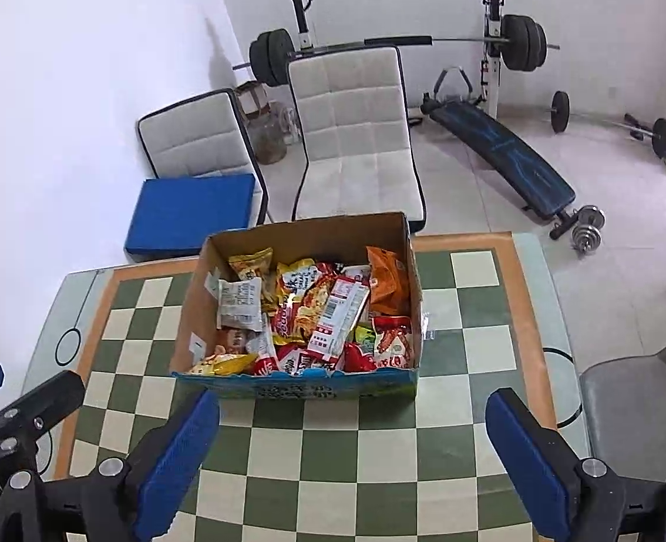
estimated depth of the box at column 416, row 298: 0.47 meters
estimated depth of pixel column 605, row 79: 1.68 meters
estimated depth of pixel column 334, row 309: 0.53 meters
estimated depth of pixel column 457, row 196: 1.71 meters
estimated depth of pixel column 161, row 151: 1.20 meters
estimated depth of pixel column 626, row 248: 1.32 meters
camera depth of pixel column 646, row 358: 0.64 meters
direct distance pixel column 626, row 248–the box at column 416, row 298: 1.57 meters
